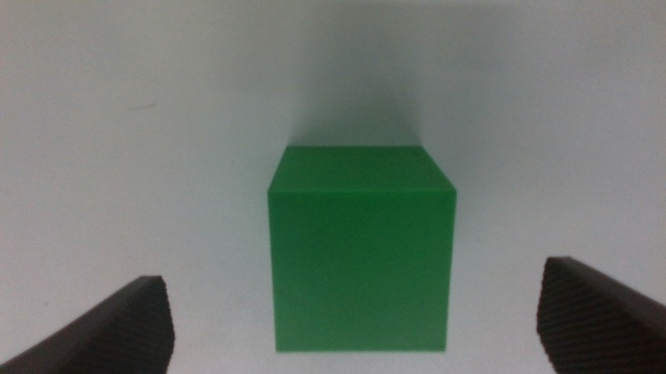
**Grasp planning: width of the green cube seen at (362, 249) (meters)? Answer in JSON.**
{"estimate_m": 0.051}

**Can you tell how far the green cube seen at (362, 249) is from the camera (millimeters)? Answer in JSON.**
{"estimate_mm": 132}

